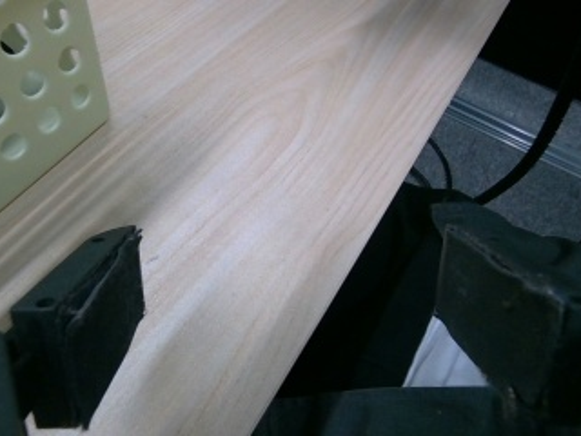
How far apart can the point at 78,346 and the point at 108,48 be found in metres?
0.17

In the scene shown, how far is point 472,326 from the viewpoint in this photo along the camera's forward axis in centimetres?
8.4

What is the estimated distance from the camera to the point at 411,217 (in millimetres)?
268

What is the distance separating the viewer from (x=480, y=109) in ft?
5.10

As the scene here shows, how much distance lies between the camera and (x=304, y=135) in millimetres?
177

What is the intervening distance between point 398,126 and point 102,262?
0.505 ft

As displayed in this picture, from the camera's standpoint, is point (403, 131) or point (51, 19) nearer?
point (51, 19)

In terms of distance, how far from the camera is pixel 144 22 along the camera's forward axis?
0.20 meters

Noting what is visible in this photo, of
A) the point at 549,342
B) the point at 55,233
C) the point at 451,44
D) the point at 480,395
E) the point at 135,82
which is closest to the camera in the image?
the point at 549,342

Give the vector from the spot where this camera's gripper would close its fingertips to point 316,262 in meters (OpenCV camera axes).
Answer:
(0.009, 0.009, 0.031)

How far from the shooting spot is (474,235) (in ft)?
0.29

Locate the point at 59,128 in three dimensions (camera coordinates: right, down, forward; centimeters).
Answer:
(-8.3, -3.2, 13.5)

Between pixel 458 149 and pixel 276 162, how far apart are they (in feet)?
4.58

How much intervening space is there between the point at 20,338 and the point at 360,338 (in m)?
0.19

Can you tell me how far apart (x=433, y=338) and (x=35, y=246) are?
207 millimetres

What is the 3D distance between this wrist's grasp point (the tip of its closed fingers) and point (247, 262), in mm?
31

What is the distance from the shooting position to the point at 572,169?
146.0 cm

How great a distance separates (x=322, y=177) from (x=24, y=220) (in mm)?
114

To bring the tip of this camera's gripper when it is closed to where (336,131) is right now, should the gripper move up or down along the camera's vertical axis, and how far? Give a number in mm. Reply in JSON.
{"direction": "up", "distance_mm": 47}

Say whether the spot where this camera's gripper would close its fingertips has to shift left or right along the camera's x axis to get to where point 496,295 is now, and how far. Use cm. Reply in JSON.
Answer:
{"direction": "right", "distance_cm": 3.8}

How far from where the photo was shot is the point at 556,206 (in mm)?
1340

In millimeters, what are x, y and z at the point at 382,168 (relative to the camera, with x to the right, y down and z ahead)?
(39, -22, 175)

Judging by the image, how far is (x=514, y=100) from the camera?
1.61 metres

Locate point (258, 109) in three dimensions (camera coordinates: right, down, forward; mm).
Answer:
(-15, -50, 181)

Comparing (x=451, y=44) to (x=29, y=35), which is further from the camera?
(x=451, y=44)

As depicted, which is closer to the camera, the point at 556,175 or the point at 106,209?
the point at 106,209

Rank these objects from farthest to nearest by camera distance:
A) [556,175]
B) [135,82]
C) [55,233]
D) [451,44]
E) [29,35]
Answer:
[556,175]
[451,44]
[135,82]
[55,233]
[29,35]
